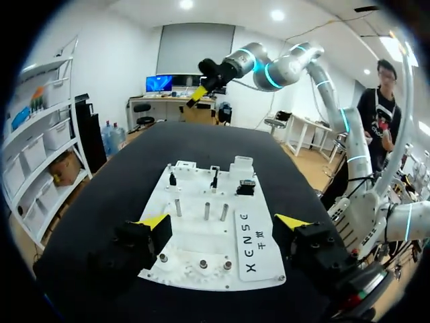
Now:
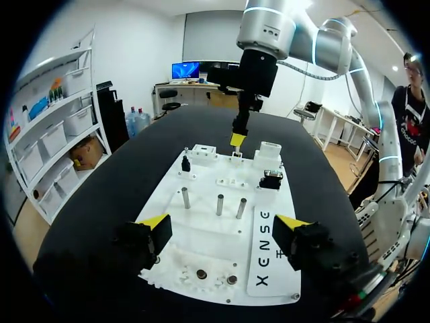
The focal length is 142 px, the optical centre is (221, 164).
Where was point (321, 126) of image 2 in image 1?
[292, 133]
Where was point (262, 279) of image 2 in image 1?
[250, 267]
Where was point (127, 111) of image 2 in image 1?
[102, 125]
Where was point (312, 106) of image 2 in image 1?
[282, 115]
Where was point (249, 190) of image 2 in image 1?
[228, 198]
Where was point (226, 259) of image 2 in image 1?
[219, 253]
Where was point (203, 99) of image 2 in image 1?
[176, 113]
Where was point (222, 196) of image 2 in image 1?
[208, 203]
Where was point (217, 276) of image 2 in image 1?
[214, 266]
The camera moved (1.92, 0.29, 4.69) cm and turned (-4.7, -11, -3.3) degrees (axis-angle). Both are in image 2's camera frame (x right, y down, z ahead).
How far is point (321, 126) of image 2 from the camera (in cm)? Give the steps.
In image 1: (292, 133)
Lens distortion: too large to triangulate
Estimated depth: about 230.2 cm
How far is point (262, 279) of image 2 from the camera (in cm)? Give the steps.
In image 1: (250, 267)
Lens distortion: too large to triangulate
Estimated depth: about 12.5 cm
